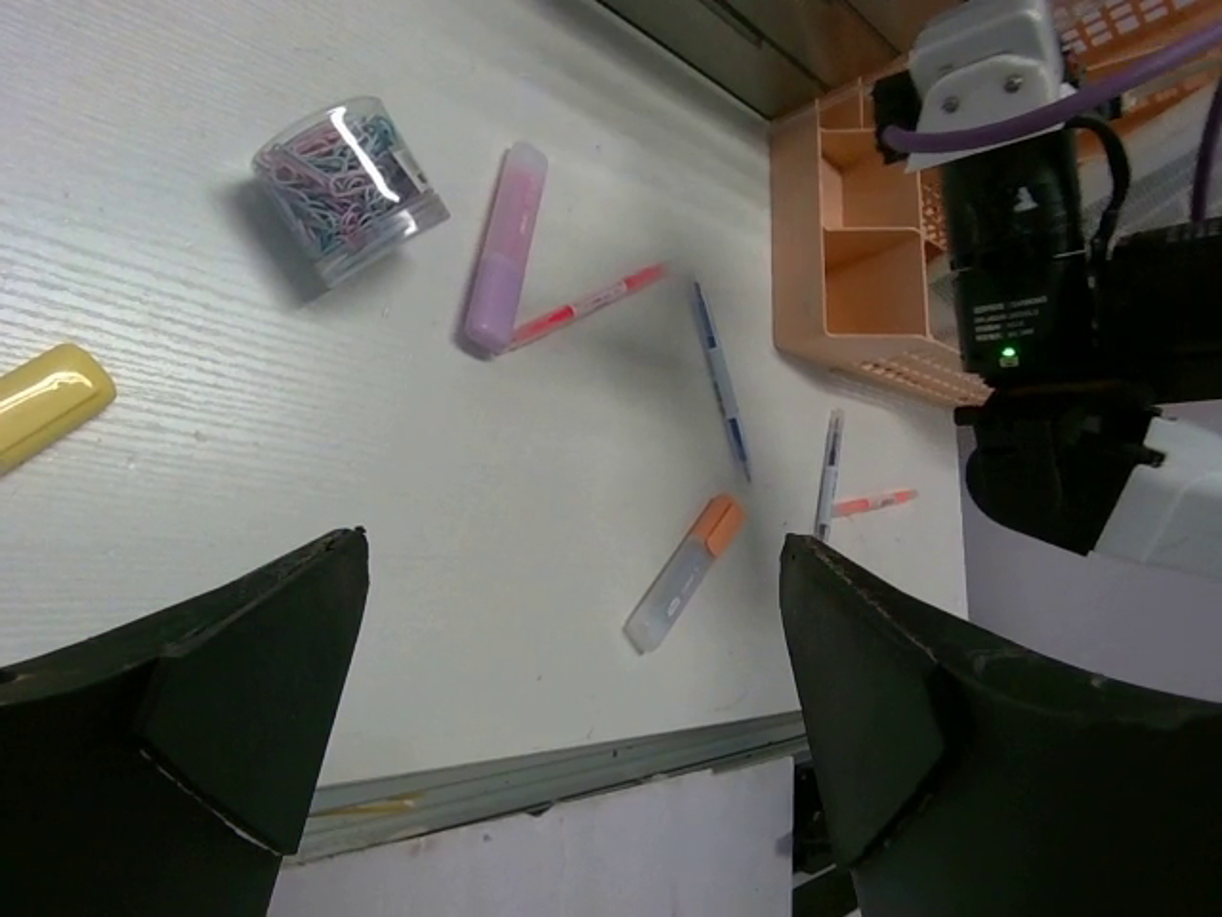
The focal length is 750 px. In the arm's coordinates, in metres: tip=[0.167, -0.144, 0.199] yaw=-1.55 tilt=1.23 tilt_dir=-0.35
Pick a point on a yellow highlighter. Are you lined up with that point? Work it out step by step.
Yellow highlighter: pixel (62, 390)
Going straight down, the gripper lands at: (225, 577)
Offset right in the picture ~ -0.061 m
Offset up in the picture ~ 0.057 m
Picture right, in the arm's axes = (cos(yaw), sin(yaw)) = (cos(-1.55), sin(-1.55)) = (0.021, -1.000)
Picture up, in the arm's axes = (-sin(yaw), cos(yaw)) = (1.000, 0.021)
Move = offset right * picture right + offset up * picture up = -0.061 * (0.021, -1.000) + 0.057 * (1.000, 0.021) = (0.056, 0.062) m
Goal = tip + move = (0.167, -0.144) + (0.056, 0.062) = (0.223, -0.082) m
Length of the move = sqrt(0.056**2 + 0.062**2) = 0.084 m
Lined up (within 0.02 m)? 0.084 >= 0.02, so no
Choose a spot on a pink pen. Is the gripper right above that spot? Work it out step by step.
Pink pen: pixel (548, 323)
Going straight down, the gripper lands at: (225, 577)
Offset right in the picture ~ 0.148 m
Offset up in the picture ~ 0.138 m
Picture right, in the arm's axes = (cos(yaw), sin(yaw)) = (cos(-1.55), sin(-1.55)) = (0.021, -1.000)
Picture up, in the arm's axes = (-sin(yaw), cos(yaw)) = (1.000, 0.021)
Move = offset right * picture right + offset up * picture up = 0.148 * (0.021, -1.000) + 0.138 * (1.000, 0.021) = (0.141, -0.145) m
Goal = tip + move = (0.167, -0.144) + (0.141, -0.145) = (0.308, -0.289) m
Length of the move = sqrt(0.141**2 + (-0.145)**2) = 0.202 m
Lined up (within 0.02 m)? 0.202 >= 0.02, so no
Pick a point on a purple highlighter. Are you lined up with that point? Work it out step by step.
Purple highlighter: pixel (524, 172)
Going straight down, the gripper lands at: (225, 577)
Offset right in the picture ~ 0.120 m
Offset up in the picture ~ 0.211 m
Picture right, in the arm's axes = (cos(yaw), sin(yaw)) = (cos(-1.55), sin(-1.55)) = (0.021, -1.000)
Picture up, in the arm's axes = (-sin(yaw), cos(yaw)) = (1.000, 0.021)
Move = offset right * picture right + offset up * picture up = 0.120 * (0.021, -1.000) + 0.211 * (1.000, 0.021) = (0.214, -0.116) m
Goal = tip + move = (0.167, -0.144) + (0.214, -0.116) = (0.381, -0.260) m
Length of the move = sqrt(0.214**2 + (-0.116)**2) = 0.243 m
Lined up (within 0.02 m)? 0.243 >= 0.02, so no
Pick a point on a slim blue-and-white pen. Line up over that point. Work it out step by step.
Slim blue-and-white pen: pixel (711, 342)
Going straight down, the gripper lands at: (225, 577)
Offset right in the picture ~ 0.286 m
Offset up in the picture ~ 0.163 m
Picture right, in the arm's axes = (cos(yaw), sin(yaw)) = (cos(-1.55), sin(-1.55)) = (0.021, -1.000)
Picture up, in the arm's axes = (-sin(yaw), cos(yaw)) = (1.000, 0.021)
Move = offset right * picture right + offset up * picture up = 0.286 * (0.021, -1.000) + 0.163 * (1.000, 0.021) = (0.169, -0.283) m
Goal = tip + move = (0.167, -0.144) + (0.169, -0.283) = (0.336, -0.427) m
Length of the move = sqrt(0.169**2 + (-0.283)**2) = 0.330 m
Lined up before moving (within 0.02 m)? 0.330 >= 0.02, so no
